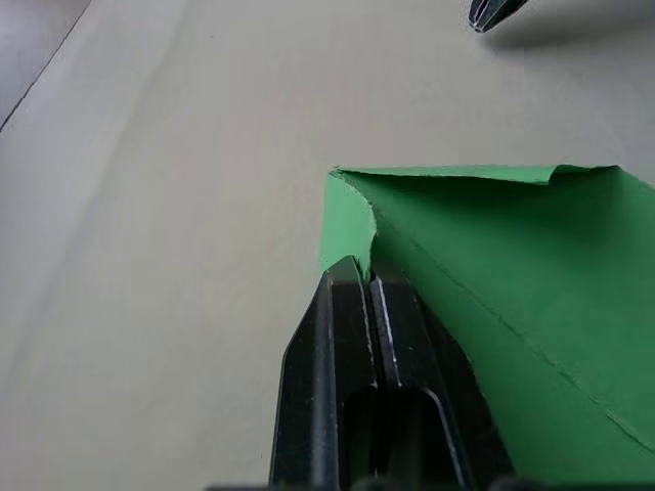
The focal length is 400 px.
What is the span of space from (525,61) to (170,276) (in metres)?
0.171

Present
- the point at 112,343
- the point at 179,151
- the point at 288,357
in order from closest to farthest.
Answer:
the point at 288,357
the point at 112,343
the point at 179,151

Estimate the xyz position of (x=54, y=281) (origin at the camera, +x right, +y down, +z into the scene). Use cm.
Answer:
(-9.4, 1.3, 13.7)

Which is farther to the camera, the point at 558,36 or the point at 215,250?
the point at 558,36

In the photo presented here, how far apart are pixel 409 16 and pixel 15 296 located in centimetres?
20.5

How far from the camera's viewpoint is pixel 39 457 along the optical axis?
4.23 inches

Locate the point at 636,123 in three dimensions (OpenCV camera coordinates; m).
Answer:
(0.115, -0.045, 0.148)

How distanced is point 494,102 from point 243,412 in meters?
0.147

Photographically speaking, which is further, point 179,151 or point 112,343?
point 179,151

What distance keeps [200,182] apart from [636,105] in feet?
0.562

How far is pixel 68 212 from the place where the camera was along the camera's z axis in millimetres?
154

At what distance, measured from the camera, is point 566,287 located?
0.108 m

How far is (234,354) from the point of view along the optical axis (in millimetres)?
117

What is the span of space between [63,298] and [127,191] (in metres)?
0.046

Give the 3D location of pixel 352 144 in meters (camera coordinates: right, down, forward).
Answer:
(0.009, -0.038, 0.154)

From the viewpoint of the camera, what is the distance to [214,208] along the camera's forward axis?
0.481 ft

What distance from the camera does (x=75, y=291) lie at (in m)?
0.135

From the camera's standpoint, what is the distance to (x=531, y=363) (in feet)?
0.309

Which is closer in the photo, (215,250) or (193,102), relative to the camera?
(215,250)

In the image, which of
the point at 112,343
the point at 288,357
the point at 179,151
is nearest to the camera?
the point at 288,357

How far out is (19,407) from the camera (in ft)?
0.378

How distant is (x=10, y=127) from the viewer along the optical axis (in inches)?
7.31

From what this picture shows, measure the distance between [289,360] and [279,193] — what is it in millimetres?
90
